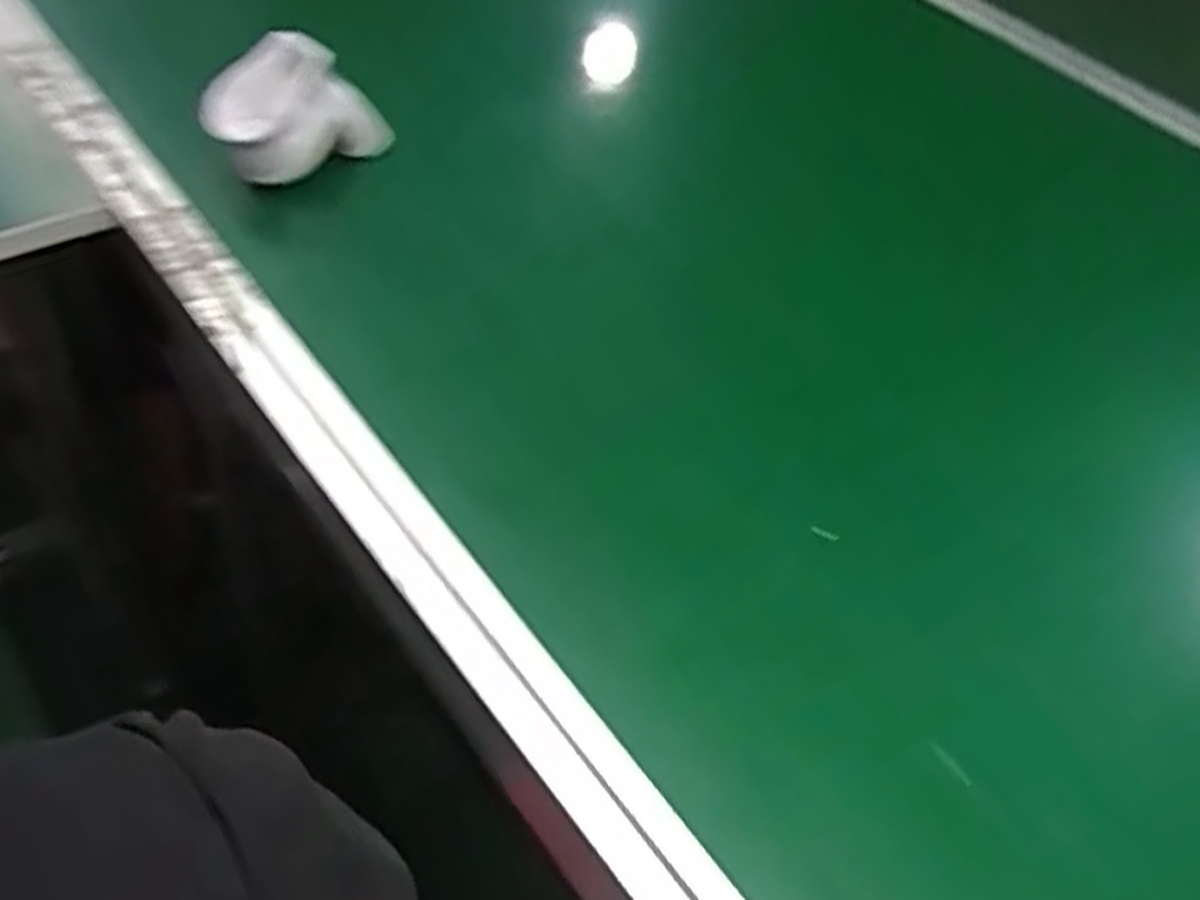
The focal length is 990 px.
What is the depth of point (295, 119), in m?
0.664
